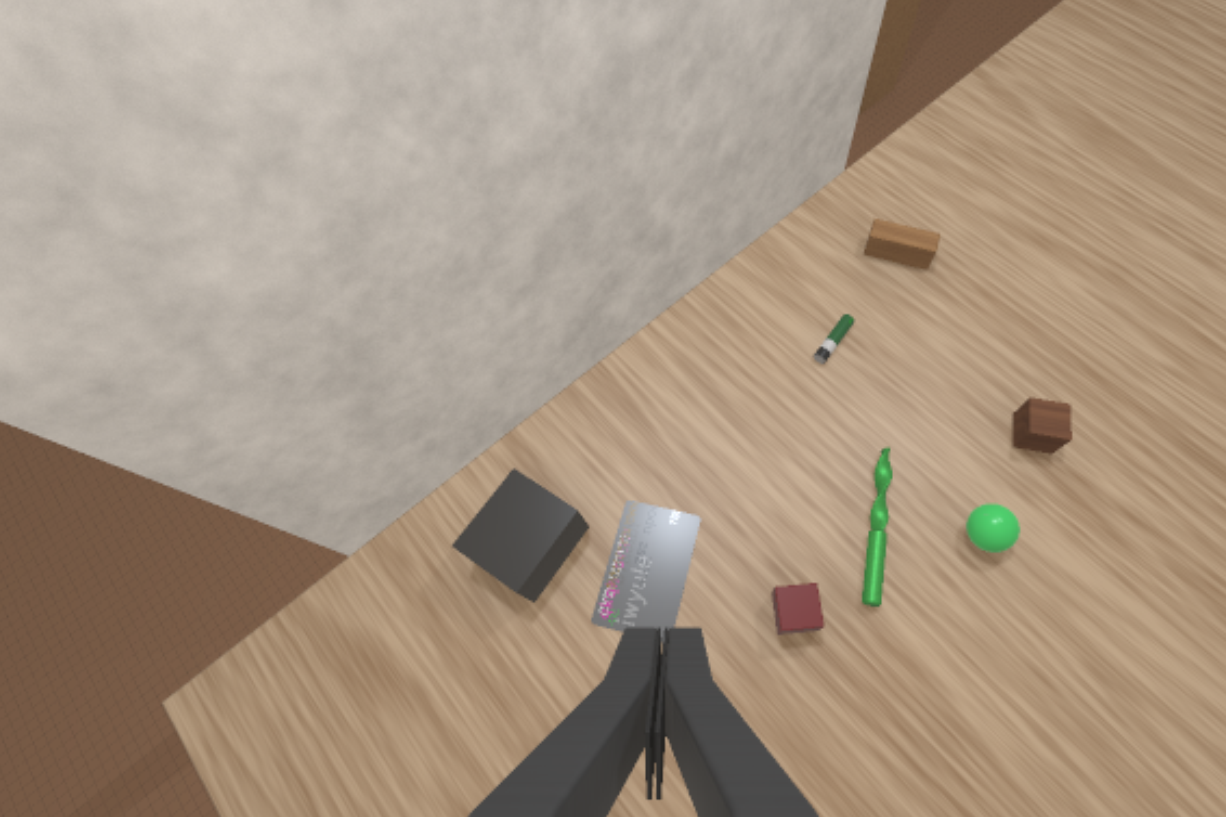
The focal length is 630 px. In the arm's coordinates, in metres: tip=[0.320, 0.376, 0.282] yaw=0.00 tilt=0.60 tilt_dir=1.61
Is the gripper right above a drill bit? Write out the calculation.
Drill bit: at (878, 534)
Going straight down, the gripper lands at: (694, 681)
Error right in the image ≈ 0.121 m
Error up in the image ≈ 0.090 m
Image right, in the arm's axes = (cos(yaw), sin(yaw)) = (cos(0.00), sin(0.00)) = (1.000, 0.000)
Image up, in the arm's axes = (-sin(yaw), cos(yaw)) = (0.000, 1.000)
Move = error right × image right + error up × image up = 0.121 × (1.000, 0.000) + 0.090 × (0.000, 1.000) = (0.121, 0.090) m
Goal = tip + move = (0.320, 0.376) + (0.121, 0.090) = (0.441, 0.466) m
Distance to move = √(0.121² + 0.090²) = 0.151 m
Lined up (within 0.02 m)? 0.151 ≥ 0.02, so no
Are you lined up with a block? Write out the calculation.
Block: at (798, 607)
Going straight down, the gripper lands at: (694, 681)
Error right in the image ≈ 0.064 m
Error up in the image ≈ 0.041 m
Image right, in the arm's axes = (cos(yaw), sin(yaw)) = (cos(0.00), sin(0.00)) = (1.000, 0.000)
Image up, in the arm's axes = (-sin(yaw), cos(yaw)) = (0.000, 1.000)
Move = error right × image right + error up × image up = 0.064 × (1.000, 0.000) + 0.041 × (0.000, 1.000) = (0.064, 0.041) m
Goal = tip + move = (0.320, 0.376) + (0.064, 0.041) = (0.384, 0.417) m
Distance to move = √(0.064² + 0.041²) = 0.076 m
Lined up (within 0.02 m)? 0.076 ≥ 0.02, so no
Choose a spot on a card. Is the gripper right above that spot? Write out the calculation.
Card: at (646, 568)
Going straight down, the gripper lands at: (694, 681)
Error right in the image ≈ -0.033 m
Error up in the image ≈ 0.069 m
Image right, in the arm's axes = (cos(yaw), sin(yaw)) = (cos(0.00), sin(0.00)) = (1.000, 0.000)
Image up, in the arm's axes = (-sin(yaw), cos(yaw)) = (0.000, 1.000)
Move = error right × image right + error up × image up = -0.033 × (1.000, 0.000) + 0.069 × (0.000, 1.000) = (-0.033, 0.069) m
Goal = tip + move = (0.320, 0.376) + (-0.033, 0.069) = (0.287, 0.445) m
Distance to move = √((-0.033)² + 0.069²) = 0.076 m
Lined up (within 0.02 m)? 0.076 ≥ 0.02, so no
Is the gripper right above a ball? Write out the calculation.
Ball: at (993, 527)
Going straight down, the gripper lands at: (694, 681)
Error right in the image ≈ 0.189 m
Error up in the image ≈ 0.089 m
Image right, in the arm's axes = (cos(yaw), sin(yaw)) = (cos(0.00), sin(0.00)) = (1.000, 0.000)
Image up, in the arm's axes = (-sin(yaw), cos(yaw)) = (0.000, 1.000)
Move = error right × image right + error up × image up = 0.189 × (1.000, 0.000) + 0.089 × (0.000, 1.000) = (0.189, 0.089) m
Goal = tip + move = (0.320, 0.376) + (0.189, 0.089) = (0.509, 0.465) m
Distance to move = √(0.189² + 0.089²) = 0.209 m
Lined up (within 0.02 m)? 0.209 ≥ 0.02, so no
